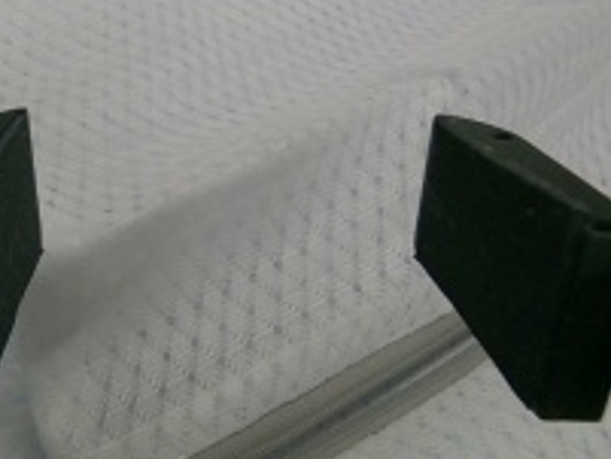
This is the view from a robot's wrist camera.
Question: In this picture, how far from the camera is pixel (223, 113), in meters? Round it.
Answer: Approx. 0.19 meters

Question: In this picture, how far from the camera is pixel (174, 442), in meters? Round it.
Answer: Approx. 0.15 meters

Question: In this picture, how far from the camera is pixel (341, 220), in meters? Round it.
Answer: Approx. 0.19 meters

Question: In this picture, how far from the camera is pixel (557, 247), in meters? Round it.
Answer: Approx. 0.09 meters

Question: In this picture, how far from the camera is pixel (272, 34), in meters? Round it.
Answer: Approx. 0.21 meters

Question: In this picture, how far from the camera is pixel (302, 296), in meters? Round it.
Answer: Approx. 0.17 meters

